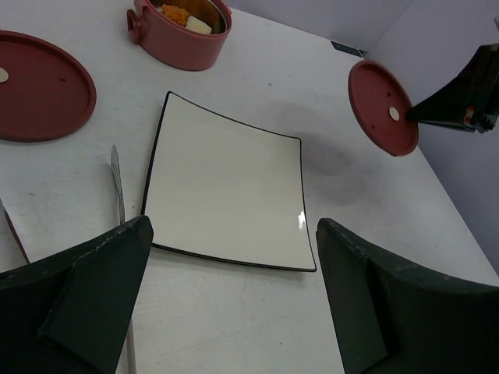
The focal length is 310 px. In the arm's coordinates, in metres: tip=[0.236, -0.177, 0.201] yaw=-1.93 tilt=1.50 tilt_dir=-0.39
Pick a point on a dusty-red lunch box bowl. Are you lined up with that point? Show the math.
Dusty-red lunch box bowl: at (179, 47)
Spot straight below the gripper: (145, 308)
Offset right in the image ≈ -0.029 m (measured in the arm's xy plane; from this camera angle, the point appears right of the landing spot)
Offset up in the image ≈ 0.351 m
Image right, in the arm's axes = (cos(yaw), sin(yaw)) = (cos(-1.93), sin(-1.93)) = (-0.352, -0.936)
Image up, in the arm's axes = (-sin(yaw), cos(yaw)) = (0.936, -0.352)
Move = offset right · image right + offset up · image up = -0.029 · (-0.352, -0.936) + 0.351 · (0.936, -0.352) = (0.339, -0.096) m
Goal = tip + move = (0.236, -0.177) + (0.339, -0.096) = (0.575, -0.273) m
Distance to move = √(0.339² + (-0.096)²) = 0.352 m
Lined up (within 0.02 m)? 0.352 ≥ 0.02, so no
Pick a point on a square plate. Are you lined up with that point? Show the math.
Square plate: at (224, 191)
Spot straight below the gripper: (145, 308)
Offset right in the image ≈ 0.065 m
Offset up in the image ≈ 0.144 m
Image right, in the arm's axes = (cos(yaw), sin(yaw)) = (cos(-1.93), sin(-1.93)) = (-0.352, -0.936)
Image up, in the arm's axes = (-sin(yaw), cos(yaw)) = (0.936, -0.352)
Move = offset right · image right + offset up · image up = 0.065 · (-0.352, -0.936) + 0.144 · (0.936, -0.352) = (0.112, -0.112) m
Goal = tip + move = (0.236, -0.177) + (0.112, -0.112) = (0.348, -0.289) m
Distance to move = √(0.112² + (-0.112)²) = 0.158 m
Lined up (within 0.02 m)? 0.158 ≥ 0.02, so no
